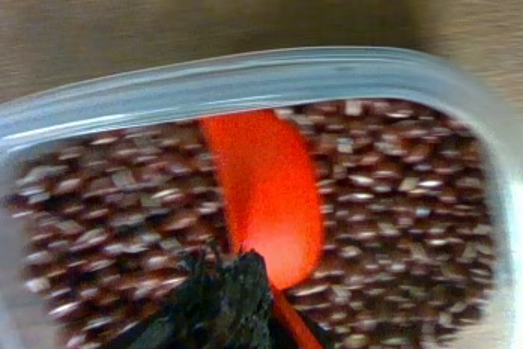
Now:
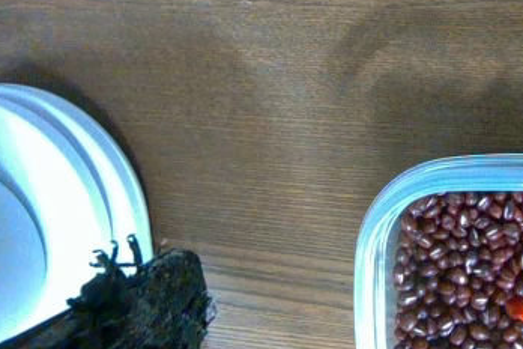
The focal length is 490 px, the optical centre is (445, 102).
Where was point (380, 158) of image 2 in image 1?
hidden
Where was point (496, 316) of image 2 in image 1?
hidden
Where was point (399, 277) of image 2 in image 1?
[23, 286]
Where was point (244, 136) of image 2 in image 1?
out of view
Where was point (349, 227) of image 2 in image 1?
hidden
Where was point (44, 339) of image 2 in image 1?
on the gripper
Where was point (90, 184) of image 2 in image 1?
out of view
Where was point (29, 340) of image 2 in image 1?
on the gripper
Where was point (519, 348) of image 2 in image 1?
hidden
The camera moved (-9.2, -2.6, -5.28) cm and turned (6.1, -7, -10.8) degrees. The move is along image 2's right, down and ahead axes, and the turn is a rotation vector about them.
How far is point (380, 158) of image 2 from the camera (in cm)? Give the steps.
In image 1: hidden, so can't triangulate
Estimated depth: about 25.5 cm
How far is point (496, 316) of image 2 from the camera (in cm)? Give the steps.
In image 1: hidden, so can't triangulate
Estimated depth: about 20.1 cm
